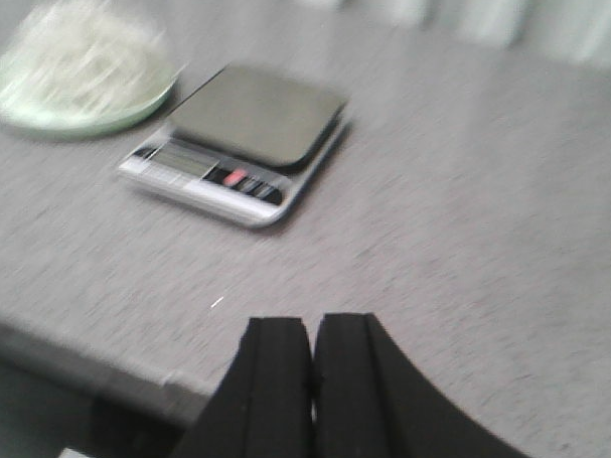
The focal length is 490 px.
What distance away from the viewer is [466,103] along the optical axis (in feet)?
1.95

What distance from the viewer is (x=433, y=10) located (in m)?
0.76

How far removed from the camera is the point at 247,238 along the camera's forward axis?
393 mm

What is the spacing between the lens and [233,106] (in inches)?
18.29

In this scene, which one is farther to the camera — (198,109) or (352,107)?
(352,107)

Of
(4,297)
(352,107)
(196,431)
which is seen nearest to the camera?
(196,431)

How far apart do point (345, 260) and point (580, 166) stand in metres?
0.30

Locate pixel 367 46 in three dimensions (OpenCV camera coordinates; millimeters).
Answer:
(86, -252, 685)

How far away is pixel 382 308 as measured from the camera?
356 mm

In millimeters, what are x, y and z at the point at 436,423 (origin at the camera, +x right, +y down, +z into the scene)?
(19, 28, 74)

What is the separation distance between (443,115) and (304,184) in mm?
216

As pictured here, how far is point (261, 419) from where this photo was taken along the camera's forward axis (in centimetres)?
7.7

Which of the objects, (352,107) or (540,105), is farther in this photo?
(540,105)

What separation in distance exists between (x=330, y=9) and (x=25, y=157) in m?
0.52

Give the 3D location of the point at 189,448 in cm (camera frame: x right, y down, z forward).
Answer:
(-1.6, 3.1, 7.1)

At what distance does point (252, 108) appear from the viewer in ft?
1.53

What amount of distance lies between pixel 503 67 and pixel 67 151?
1.812 ft

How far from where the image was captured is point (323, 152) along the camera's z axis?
0.46 metres

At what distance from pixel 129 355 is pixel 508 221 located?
327 mm

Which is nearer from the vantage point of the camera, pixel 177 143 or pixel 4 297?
pixel 4 297

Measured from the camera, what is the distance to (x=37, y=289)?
340mm

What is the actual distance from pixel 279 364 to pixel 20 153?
1.451 ft

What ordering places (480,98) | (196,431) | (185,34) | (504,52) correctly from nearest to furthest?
1. (196,431)
2. (480,98)
3. (185,34)
4. (504,52)
